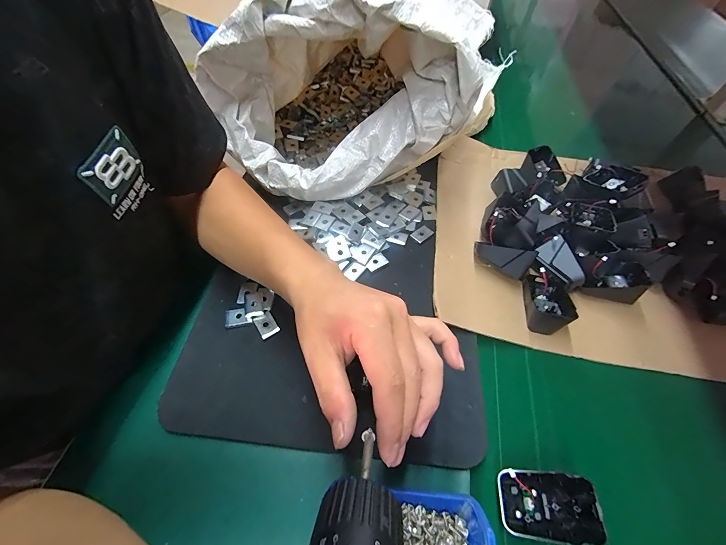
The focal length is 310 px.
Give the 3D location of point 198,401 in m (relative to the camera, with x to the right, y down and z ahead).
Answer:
(-0.154, 0.120, 0.294)

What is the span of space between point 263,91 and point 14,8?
11.74 inches

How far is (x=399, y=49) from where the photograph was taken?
42.3 cm

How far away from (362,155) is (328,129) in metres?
0.172

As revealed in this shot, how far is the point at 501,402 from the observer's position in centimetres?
32.1

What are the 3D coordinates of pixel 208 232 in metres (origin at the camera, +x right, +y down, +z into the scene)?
(-0.155, -0.040, 0.315)

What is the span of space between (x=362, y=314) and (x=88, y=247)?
185 millimetres

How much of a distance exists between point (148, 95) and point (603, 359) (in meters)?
0.482

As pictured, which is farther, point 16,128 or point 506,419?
point 506,419

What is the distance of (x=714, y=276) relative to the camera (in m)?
0.365

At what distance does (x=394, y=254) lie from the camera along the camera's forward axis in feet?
1.303

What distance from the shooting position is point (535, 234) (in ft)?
1.259

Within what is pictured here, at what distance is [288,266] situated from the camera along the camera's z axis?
25.3 cm

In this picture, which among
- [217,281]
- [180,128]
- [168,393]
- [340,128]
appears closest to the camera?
[180,128]

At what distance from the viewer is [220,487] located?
259 millimetres

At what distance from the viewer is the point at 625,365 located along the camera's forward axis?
0.339 meters

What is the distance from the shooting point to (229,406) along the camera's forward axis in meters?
0.293

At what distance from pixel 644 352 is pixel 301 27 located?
1.641ft

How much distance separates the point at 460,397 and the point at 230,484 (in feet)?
0.708

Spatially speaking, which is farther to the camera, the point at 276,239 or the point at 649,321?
the point at 649,321

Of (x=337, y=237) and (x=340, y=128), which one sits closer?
(x=337, y=237)

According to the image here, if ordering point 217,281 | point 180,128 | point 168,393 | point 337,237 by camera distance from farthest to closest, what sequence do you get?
1. point 337,237
2. point 217,281
3. point 168,393
4. point 180,128

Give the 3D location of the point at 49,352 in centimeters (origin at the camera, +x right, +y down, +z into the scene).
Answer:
(-20.4, 5.2, 20.4)
